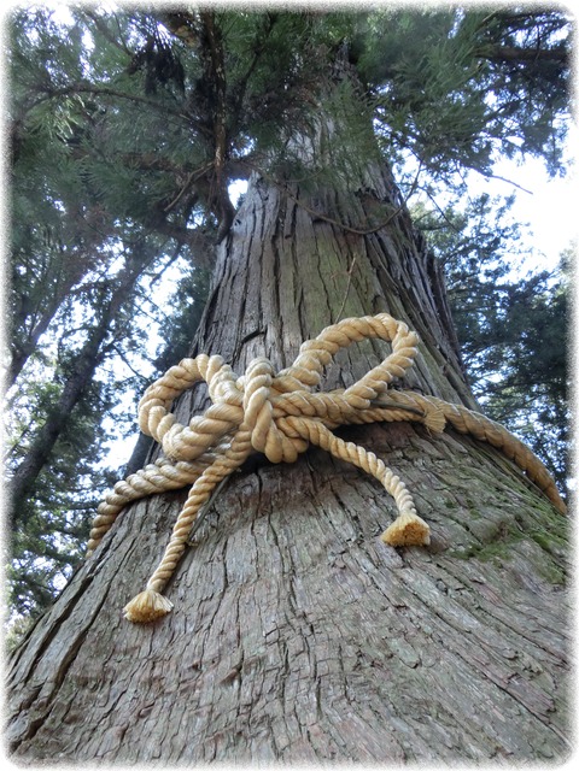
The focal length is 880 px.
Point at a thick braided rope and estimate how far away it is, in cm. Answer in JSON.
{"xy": [287, 433], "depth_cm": 316.3}
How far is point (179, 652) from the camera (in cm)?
258.3
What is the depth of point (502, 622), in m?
2.395
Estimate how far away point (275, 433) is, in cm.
311.6
